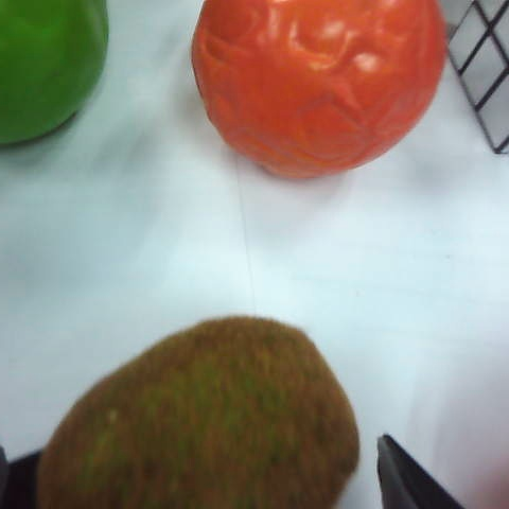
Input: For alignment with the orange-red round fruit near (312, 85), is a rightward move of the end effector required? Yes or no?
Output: Yes
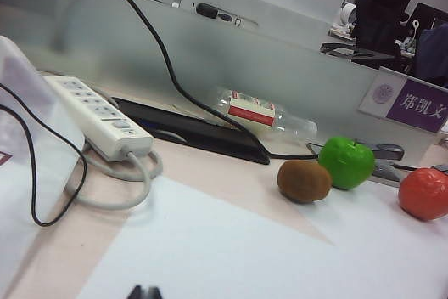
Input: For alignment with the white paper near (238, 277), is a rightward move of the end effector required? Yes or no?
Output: Yes
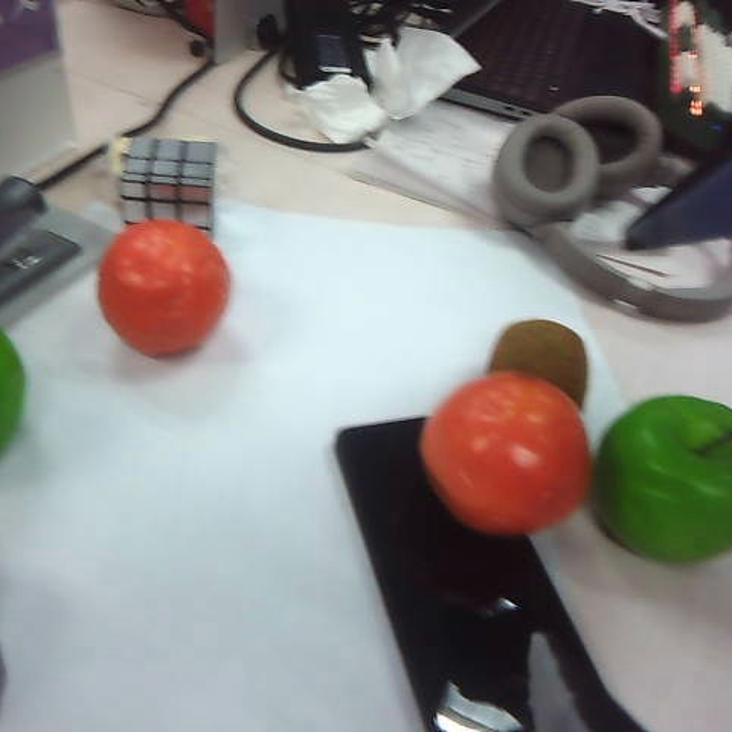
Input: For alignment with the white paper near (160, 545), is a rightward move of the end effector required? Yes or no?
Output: No
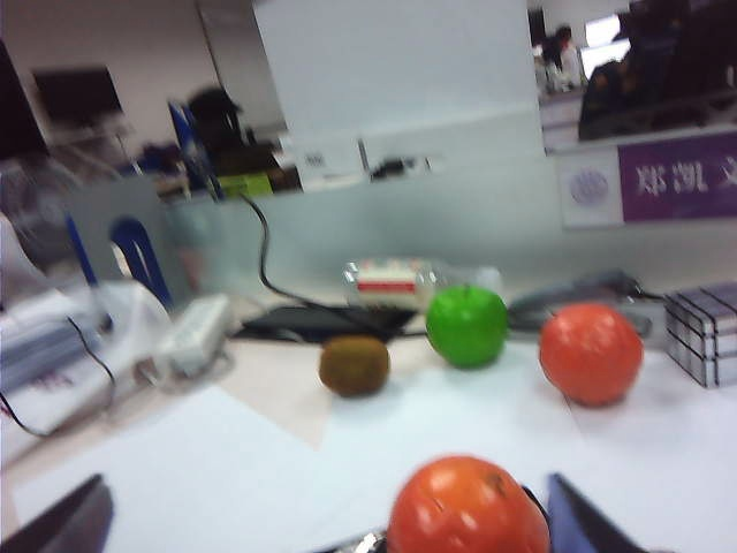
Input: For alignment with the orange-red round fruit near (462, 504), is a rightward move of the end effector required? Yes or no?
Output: Yes
